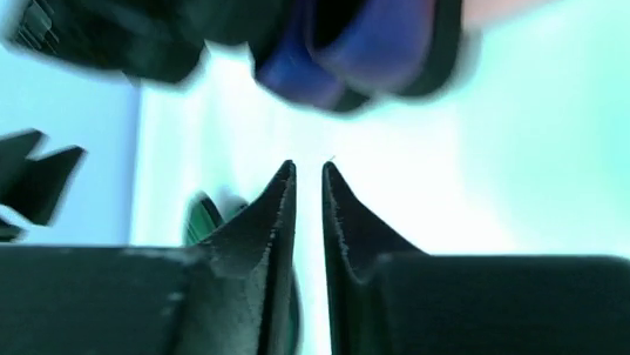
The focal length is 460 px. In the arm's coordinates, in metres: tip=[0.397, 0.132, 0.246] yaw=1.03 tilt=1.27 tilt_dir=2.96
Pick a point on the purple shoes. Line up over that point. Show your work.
Purple shoes: pixel (385, 34)
Where the gripper would land: (576, 198)
Gap right in the image: about -0.063 m
Gap up in the image: about 0.102 m
Image right, in the arm's axes = (cos(yaw), sin(yaw)) = (cos(1.03), sin(1.03)) = (0.515, 0.857)
Image up, in the arm's axes = (-sin(yaw), cos(yaw)) = (-0.857, 0.515)
Move = gap right * image right + gap up * image up = -0.063 * (0.515, 0.857) + 0.102 * (-0.857, 0.515) = (-0.120, -0.001) m
Goal = tip + move = (0.397, 0.132) + (-0.120, -0.001) = (0.277, 0.131) m
Distance to move = sqrt((-0.120)^2 + (-0.001)^2) = 0.120 m
Lined up already (within 0.02 m)? 0.120 >= 0.02, so no
